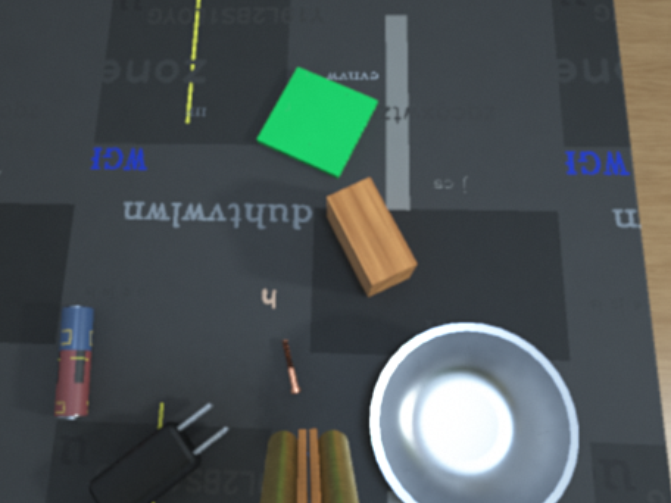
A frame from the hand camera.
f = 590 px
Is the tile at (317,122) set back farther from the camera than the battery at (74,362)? Yes.
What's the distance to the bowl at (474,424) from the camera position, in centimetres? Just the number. 26.9
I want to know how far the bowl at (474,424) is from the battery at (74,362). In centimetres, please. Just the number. 18.3
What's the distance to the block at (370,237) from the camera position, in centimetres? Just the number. 26.4
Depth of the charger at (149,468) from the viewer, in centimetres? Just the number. 25.0
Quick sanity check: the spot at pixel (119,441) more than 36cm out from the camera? No.
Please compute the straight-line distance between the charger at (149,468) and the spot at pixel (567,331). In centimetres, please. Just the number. 19.8
